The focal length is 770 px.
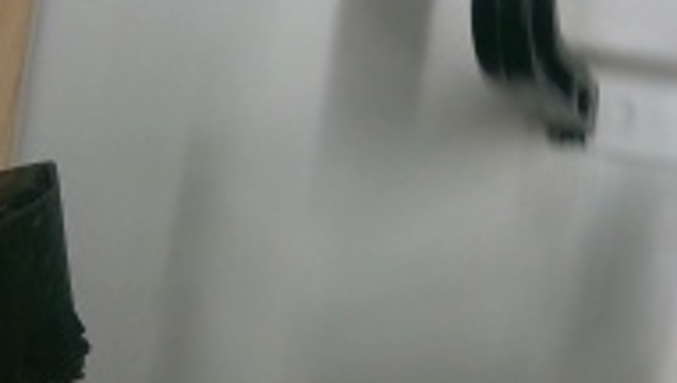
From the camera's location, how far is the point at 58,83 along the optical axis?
12.1 cm

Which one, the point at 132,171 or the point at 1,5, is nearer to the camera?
the point at 132,171

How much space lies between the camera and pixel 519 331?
12.0cm

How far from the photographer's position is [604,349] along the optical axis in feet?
0.394

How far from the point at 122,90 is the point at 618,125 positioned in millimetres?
78

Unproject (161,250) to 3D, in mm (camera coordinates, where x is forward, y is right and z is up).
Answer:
(120, -27, -9)

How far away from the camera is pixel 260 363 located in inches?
4.73

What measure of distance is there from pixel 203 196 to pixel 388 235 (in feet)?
0.096

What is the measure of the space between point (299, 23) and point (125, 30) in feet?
0.089

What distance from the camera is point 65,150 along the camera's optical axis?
0.394 ft

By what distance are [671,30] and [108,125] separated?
0.294 feet

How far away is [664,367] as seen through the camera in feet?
0.393

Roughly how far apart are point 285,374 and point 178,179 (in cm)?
3.4

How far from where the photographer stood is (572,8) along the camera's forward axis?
0.386 feet

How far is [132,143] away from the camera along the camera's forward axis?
4.75 inches

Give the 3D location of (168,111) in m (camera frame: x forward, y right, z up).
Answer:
(0.121, -0.026, 0.012)

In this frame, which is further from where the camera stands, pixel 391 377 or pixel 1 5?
pixel 1 5

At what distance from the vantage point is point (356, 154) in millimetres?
120

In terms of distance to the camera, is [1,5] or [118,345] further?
[1,5]

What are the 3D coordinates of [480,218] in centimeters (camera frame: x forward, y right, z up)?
(12.0, 2.2, -0.4)
